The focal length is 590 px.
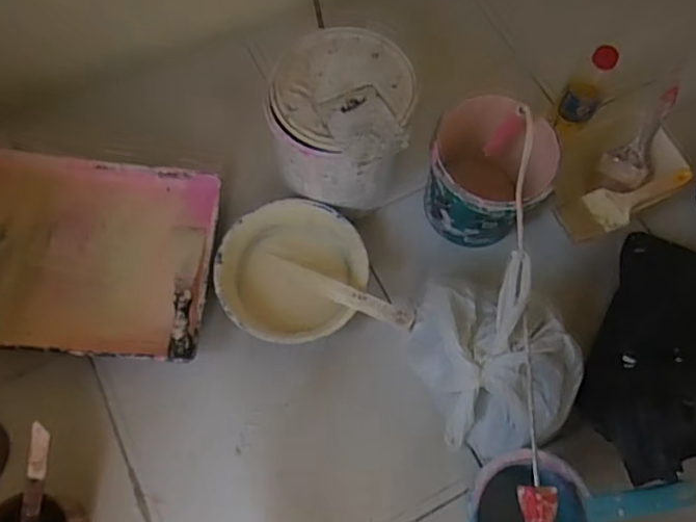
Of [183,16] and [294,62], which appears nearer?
[294,62]

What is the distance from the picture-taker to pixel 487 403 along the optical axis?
72.5 centimetres

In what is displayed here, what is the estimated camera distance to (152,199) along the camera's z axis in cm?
88.3

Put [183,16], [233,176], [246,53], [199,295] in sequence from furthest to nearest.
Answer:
[183,16] > [246,53] > [233,176] > [199,295]

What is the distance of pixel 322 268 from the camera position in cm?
86.1

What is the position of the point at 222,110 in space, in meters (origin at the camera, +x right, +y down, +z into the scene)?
(-0.191, -0.229, 0.904)

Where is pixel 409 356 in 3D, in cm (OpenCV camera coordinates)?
(8.1, 12.5, 77.6)

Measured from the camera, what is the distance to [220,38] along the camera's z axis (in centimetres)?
107.3

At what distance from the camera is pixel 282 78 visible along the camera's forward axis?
2.447ft

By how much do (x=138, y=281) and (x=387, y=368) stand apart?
1.242ft

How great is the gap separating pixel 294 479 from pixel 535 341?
0.359 m

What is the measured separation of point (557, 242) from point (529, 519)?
39.3 cm

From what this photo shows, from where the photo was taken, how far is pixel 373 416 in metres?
0.783

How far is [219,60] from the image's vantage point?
38.84 inches

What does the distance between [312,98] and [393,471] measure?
48.6 cm

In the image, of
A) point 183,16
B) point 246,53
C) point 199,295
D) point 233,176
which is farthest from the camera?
point 183,16

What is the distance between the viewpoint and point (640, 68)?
40.56 inches

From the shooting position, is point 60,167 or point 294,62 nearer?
point 294,62

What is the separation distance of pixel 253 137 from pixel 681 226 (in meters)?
0.671

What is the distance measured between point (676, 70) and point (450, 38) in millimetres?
390

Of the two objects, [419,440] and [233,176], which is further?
[233,176]

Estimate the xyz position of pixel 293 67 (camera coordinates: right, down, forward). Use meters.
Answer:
(-0.070, -0.247, 0.755)

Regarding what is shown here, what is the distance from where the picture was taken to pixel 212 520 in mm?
759
